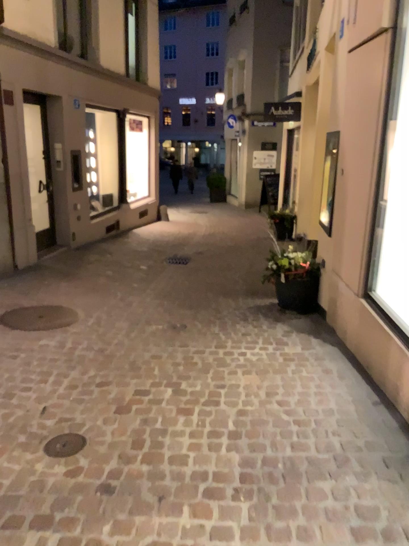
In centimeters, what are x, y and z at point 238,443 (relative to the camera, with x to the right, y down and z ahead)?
(17, 86, 223)

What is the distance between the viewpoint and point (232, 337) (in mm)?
3707

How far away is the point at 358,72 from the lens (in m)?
3.34

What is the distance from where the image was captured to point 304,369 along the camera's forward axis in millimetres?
3055

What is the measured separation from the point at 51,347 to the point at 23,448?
130cm

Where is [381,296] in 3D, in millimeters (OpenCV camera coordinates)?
(1254, 208, 3223)

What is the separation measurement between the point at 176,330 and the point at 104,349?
68 cm

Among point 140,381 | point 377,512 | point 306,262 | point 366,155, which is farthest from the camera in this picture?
point 306,262

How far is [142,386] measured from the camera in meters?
2.87

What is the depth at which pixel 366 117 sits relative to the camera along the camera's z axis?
3.29 metres

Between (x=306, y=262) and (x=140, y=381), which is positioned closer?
(x=140, y=381)

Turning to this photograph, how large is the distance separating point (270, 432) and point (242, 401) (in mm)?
361

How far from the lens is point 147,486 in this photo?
6.42ft

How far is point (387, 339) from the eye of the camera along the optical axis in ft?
8.71

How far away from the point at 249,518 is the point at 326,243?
293 centimetres

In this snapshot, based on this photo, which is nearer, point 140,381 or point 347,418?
point 347,418

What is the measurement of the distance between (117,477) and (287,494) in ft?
2.43

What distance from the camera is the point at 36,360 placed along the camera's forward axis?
3242 millimetres

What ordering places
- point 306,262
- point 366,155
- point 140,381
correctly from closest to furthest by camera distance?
point 140,381, point 366,155, point 306,262

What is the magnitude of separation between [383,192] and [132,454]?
84.9 inches

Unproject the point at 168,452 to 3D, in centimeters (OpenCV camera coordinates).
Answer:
(-17, 89, 219)

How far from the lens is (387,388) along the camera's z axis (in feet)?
8.57
